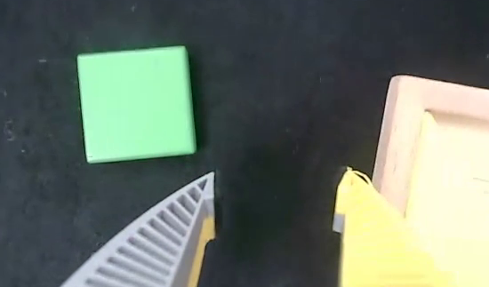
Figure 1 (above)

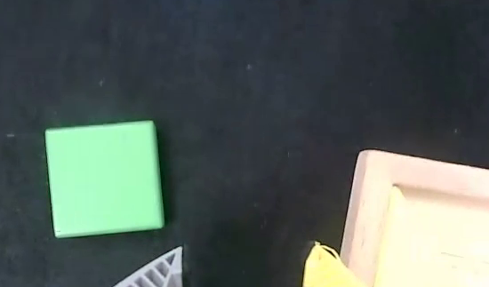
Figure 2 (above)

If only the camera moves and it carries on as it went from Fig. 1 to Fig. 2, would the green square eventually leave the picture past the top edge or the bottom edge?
the bottom edge
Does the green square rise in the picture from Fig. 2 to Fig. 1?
yes
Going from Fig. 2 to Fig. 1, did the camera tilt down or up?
down
